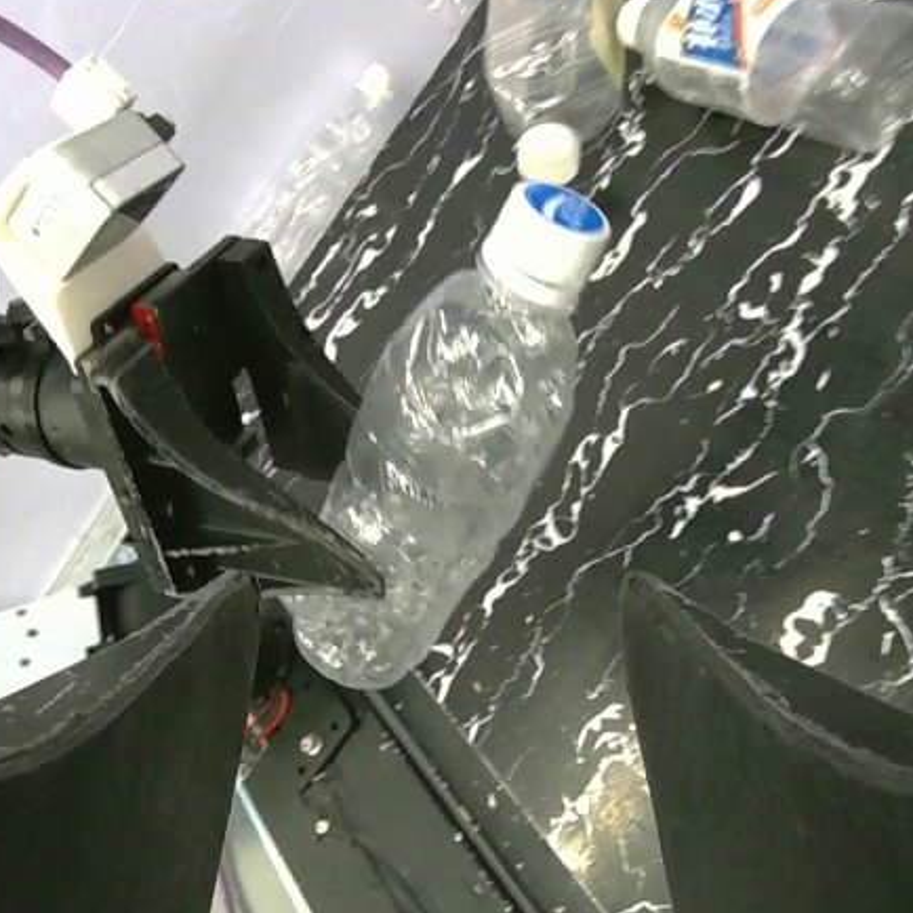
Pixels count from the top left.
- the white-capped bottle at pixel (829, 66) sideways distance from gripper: Right 0.198 meters
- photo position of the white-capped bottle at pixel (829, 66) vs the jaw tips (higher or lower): Higher
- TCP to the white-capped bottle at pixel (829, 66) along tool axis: 0.355 meters
